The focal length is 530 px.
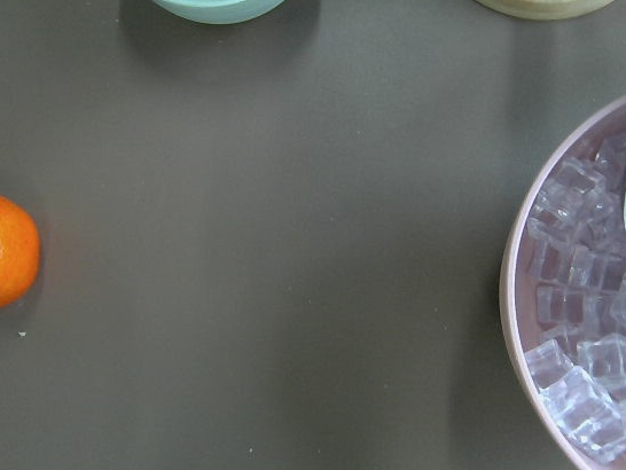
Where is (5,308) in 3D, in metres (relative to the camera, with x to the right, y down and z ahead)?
(-0.197, 0.047, 0.338)

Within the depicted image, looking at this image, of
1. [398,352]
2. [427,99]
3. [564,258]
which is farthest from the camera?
[427,99]

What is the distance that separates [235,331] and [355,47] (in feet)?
0.660

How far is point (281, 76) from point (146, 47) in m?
0.096

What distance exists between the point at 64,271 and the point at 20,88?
0.431 ft

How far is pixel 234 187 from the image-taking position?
34.3 cm

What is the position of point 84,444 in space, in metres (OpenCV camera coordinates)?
(-0.140, 0.128, 0.323)

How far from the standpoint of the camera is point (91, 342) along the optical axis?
1.091 feet

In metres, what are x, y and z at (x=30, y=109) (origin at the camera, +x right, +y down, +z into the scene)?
(-0.191, -0.085, 0.359)

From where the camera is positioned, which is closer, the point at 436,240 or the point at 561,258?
the point at 561,258

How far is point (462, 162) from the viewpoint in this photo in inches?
13.24

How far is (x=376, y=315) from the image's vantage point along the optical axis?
0.325 meters

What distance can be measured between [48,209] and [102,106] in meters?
0.077

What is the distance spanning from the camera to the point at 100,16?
0.367 m

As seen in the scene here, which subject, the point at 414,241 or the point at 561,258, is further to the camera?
the point at 414,241

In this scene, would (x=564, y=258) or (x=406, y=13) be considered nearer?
(x=564, y=258)

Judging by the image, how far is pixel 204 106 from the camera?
0.352 metres

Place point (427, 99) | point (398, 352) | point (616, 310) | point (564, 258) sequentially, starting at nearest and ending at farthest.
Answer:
point (616, 310)
point (564, 258)
point (398, 352)
point (427, 99)

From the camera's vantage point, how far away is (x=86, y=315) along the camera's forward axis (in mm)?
335

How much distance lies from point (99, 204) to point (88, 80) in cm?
8.7

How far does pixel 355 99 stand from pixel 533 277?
15.6 centimetres

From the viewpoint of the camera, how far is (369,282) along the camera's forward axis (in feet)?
1.077

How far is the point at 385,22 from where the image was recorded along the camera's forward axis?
0.354 metres
